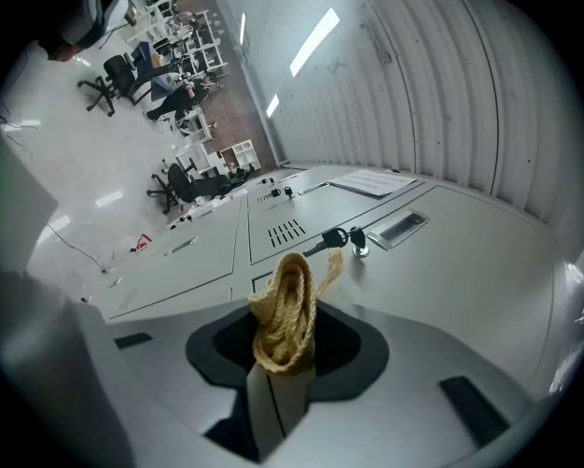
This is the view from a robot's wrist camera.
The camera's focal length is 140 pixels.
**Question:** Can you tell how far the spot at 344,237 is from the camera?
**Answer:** That's 14.7cm.

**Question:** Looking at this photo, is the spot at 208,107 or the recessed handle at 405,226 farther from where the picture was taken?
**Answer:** I'd go with the spot at 208,107.

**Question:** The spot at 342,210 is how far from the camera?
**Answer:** I'd say 26.2cm.

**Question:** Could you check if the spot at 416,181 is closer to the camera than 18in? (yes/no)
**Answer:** Yes

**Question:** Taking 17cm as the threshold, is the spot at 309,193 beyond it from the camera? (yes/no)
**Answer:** Yes

